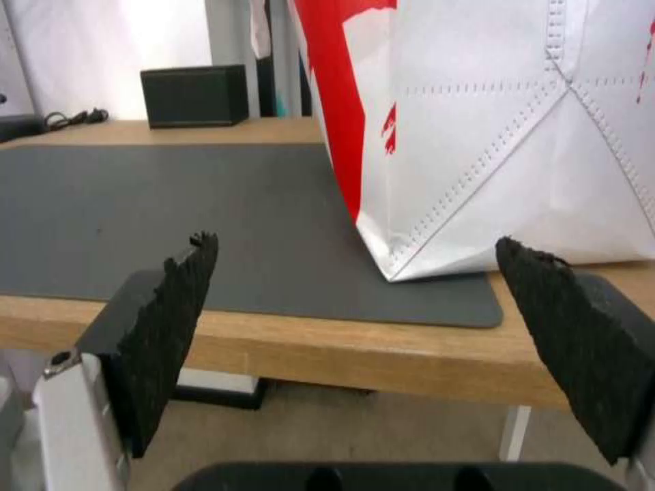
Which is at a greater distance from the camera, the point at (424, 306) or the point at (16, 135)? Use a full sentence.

Checking the point at (424, 306) against the point at (16, 135), the farther from the camera turns out to be the point at (16, 135).

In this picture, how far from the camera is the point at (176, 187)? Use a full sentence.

The point at (176, 187) appears at a camera distance of 44.5 centimetres.

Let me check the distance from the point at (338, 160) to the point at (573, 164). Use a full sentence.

The distance from the point at (338, 160) to the point at (573, 164) is 16.1 centimetres.

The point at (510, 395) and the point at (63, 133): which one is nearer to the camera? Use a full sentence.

From the camera's viewpoint, the closer of the point at (510, 395) and the point at (63, 133) is the point at (510, 395).

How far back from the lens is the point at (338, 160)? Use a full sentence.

In this image, the depth of the point at (338, 160) is roughly 25.5 centimetres.

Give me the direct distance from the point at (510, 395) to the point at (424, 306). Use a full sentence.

The distance from the point at (510, 395) to the point at (424, 306) is 6.5 centimetres.

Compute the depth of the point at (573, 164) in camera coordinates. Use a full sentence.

The depth of the point at (573, 164) is 22.0 centimetres.

